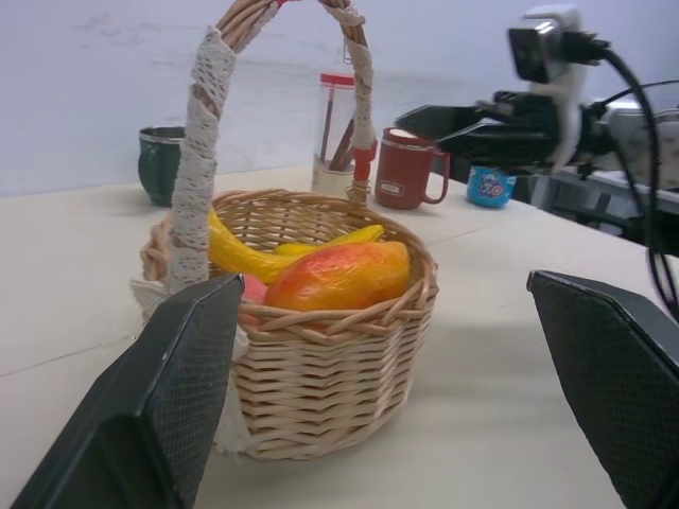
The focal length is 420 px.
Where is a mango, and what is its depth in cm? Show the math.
Location: (350, 276)
Opposite edges: (277, 279), (409, 273)
Apparent span = √((409 - 277)² + (279 - 273)²) = 132 px
Real span ≈ 8.5 cm
Distance from the camera = focal length · real span / apparent span = 420 · 8.5 / 132 = 27.0 cm
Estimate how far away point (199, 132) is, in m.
0.167
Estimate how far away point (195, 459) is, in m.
0.070
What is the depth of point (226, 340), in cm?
9.0
